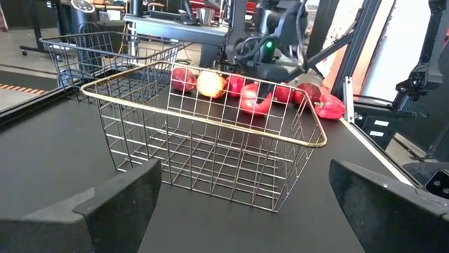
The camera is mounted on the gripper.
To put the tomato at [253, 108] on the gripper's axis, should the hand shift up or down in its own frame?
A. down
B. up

A

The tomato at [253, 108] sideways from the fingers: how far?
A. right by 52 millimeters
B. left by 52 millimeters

A

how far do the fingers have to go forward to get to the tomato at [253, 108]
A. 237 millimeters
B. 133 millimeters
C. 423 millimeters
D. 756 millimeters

C

